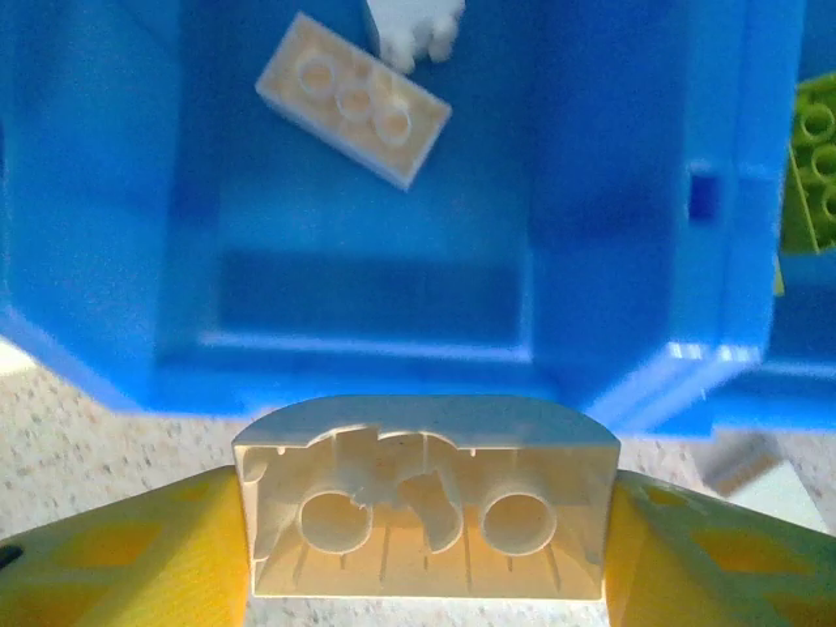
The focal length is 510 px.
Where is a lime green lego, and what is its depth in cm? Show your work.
Pixel: (807, 229)
Opposite edges: (808, 82), (808, 251)
Span in the image = 251 - 82 = 169 px
Physical span: about 6.4 cm
Depth = focal length * physical span / span in the image = 510 * 6.4 / 169 = 19.3 cm
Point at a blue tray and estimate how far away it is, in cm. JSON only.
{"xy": [204, 261], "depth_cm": 19.5}
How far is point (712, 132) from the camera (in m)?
0.102
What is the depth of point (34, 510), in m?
0.211
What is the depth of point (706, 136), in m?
0.102
